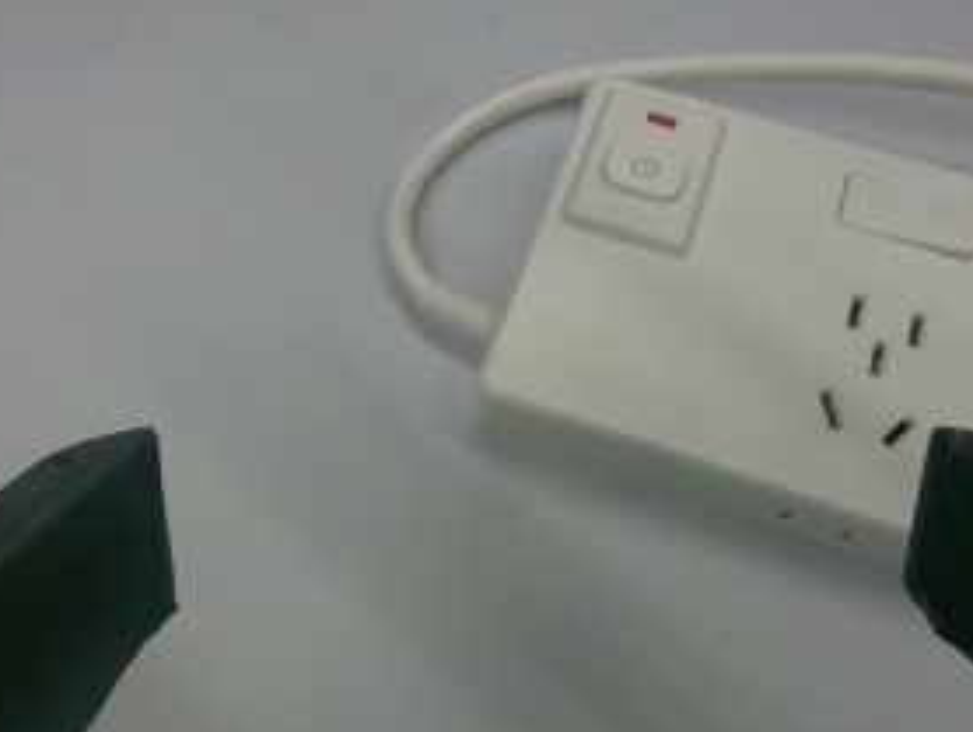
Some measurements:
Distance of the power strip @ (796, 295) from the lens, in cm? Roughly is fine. About 16 centimeters from the camera.
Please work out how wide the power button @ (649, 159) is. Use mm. roughly 17 millimeters
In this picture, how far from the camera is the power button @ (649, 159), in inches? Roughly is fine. Its depth is about 7 inches.
